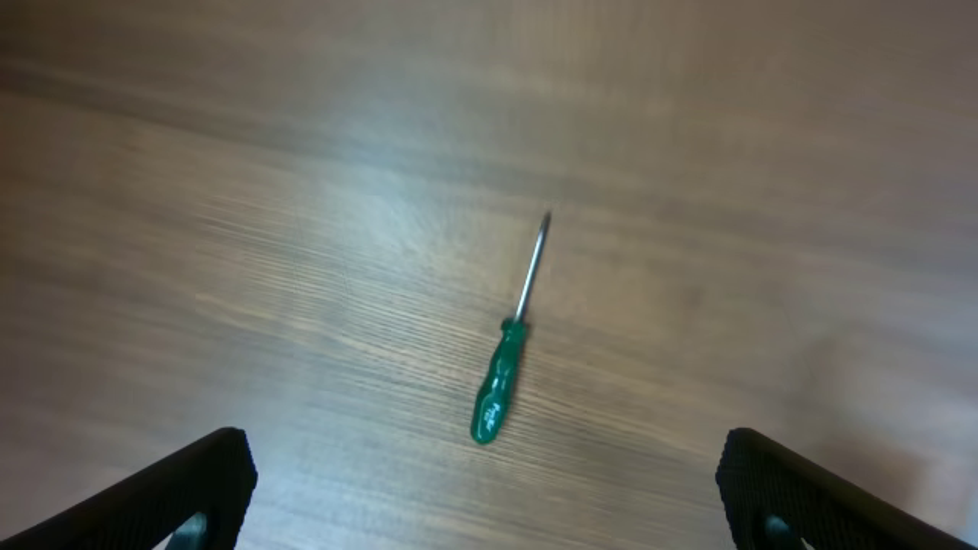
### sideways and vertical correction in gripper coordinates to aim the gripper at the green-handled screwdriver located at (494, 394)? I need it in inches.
It's 0.1 inches right and 4.3 inches down.

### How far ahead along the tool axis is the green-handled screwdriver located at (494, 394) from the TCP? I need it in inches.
Looks like 5.9 inches.

